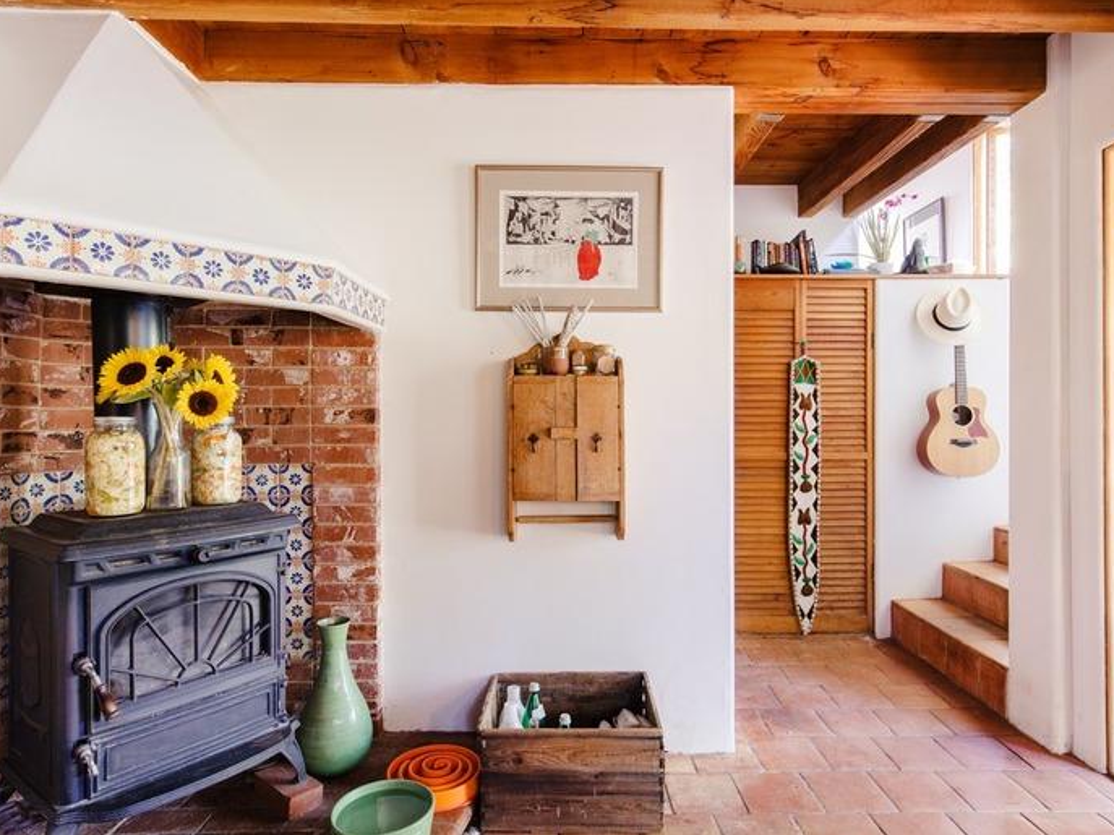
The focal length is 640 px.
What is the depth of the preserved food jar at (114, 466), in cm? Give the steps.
Opposite edges: (114, 416), (114, 516)
Actual size ≈ 24.8 cm
Size in pixels = 516 - 416 = 100 px
Depth = focal length · actual size / size in pixels = 640 · 24.8 / 100 = 158.7 cm
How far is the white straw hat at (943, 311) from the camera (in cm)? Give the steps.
Opposite edges: (915, 315), (979, 315)
Actual size ≈ 33.0 cm
Size in pixels = 979 - 915 = 64 px
Depth = focal length · actual size / size in pixels = 640 · 33.0 / 64 = 330.0 cm
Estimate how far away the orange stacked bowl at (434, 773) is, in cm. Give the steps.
Opposite edges: (385, 777), (479, 777)
Actual size ≈ 27.7 cm
Size in pixels = 479 - 385 = 94 px
Depth = focal length · actual size / size in pixels = 640 · 27.7 / 94 = 188.6 cm
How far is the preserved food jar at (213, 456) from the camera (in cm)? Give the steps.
Opposite edges: (227, 417), (228, 504)
Actual size ≈ 23.6 cm
Size in pixels = √((228 - 227)² + (504 - 417)²) = 87 px
Depth = focal length · actual size / size in pixels = 640 · 23.6 / 87 = 173.6 cm
